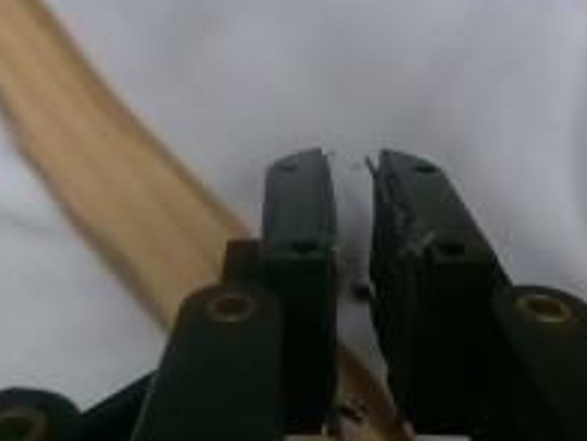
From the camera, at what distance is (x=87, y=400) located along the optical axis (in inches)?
4.55

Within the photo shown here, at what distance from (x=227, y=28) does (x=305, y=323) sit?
0.08m

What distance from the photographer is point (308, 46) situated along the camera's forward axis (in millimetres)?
134

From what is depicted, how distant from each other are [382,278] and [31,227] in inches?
2.66

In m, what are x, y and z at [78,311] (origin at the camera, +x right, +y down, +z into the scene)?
(-0.039, 0.016, 0.119)

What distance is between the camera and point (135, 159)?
126 millimetres

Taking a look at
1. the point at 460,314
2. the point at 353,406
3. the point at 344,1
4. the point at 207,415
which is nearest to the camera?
the point at 207,415

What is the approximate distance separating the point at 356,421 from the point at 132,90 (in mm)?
76

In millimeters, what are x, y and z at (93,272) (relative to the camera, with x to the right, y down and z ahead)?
(-37, 10, 121)

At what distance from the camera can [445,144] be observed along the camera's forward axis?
0.14m

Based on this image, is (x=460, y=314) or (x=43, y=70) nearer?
(x=460, y=314)

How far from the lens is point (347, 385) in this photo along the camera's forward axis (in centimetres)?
10.4

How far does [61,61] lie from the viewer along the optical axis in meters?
0.13

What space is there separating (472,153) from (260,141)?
0.04 meters

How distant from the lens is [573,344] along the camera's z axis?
66mm

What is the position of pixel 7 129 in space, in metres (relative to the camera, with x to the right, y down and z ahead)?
(-0.055, -0.018, 0.123)

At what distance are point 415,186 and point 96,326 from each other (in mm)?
64

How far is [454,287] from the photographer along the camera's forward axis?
3.00 inches

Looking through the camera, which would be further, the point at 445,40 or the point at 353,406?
the point at 445,40

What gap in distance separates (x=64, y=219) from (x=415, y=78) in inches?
3.02

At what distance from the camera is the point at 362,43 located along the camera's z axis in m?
0.14

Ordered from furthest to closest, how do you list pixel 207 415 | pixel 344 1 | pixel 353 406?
pixel 344 1 > pixel 353 406 > pixel 207 415

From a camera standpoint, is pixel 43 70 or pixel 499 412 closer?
pixel 499 412
